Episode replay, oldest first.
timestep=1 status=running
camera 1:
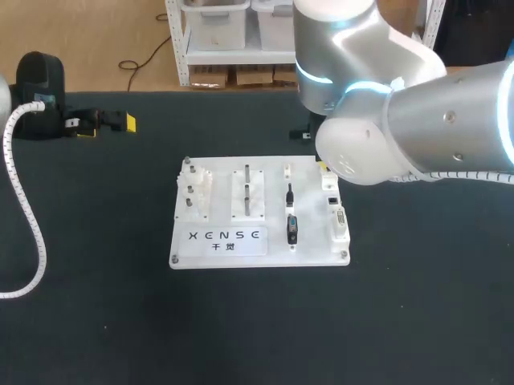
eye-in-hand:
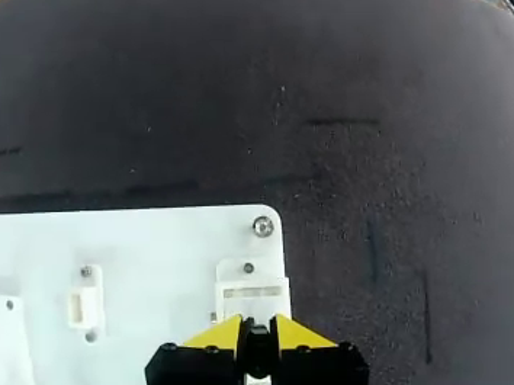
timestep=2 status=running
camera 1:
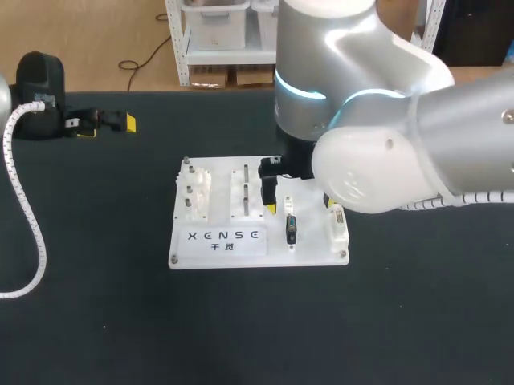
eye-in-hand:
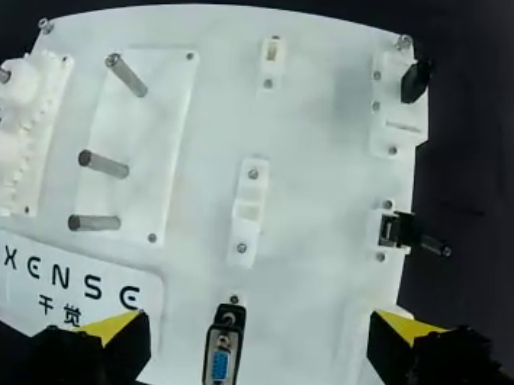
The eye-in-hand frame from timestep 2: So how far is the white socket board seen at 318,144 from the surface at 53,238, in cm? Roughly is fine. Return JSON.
{"answer_cm": 18}
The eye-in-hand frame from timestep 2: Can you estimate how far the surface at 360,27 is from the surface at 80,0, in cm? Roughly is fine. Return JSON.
{"answer_cm": 23}
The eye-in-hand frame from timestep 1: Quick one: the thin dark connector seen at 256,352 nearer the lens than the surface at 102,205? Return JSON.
{"answer": true}
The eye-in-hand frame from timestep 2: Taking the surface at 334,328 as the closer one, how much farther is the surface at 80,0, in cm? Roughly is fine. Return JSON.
{"answer_cm": 4}
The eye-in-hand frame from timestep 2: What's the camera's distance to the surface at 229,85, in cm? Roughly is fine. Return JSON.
{"answer_cm": 18}
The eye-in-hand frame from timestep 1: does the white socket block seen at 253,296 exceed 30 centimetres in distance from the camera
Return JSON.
{"answer": false}
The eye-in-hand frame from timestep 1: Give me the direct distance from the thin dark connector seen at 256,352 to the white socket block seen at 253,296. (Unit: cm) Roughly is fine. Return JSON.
{"answer_cm": 2}
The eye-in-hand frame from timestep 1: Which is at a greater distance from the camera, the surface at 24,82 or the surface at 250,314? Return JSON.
{"answer": "surface at 24,82"}
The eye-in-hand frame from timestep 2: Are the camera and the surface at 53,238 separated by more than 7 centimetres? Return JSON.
{"answer": true}
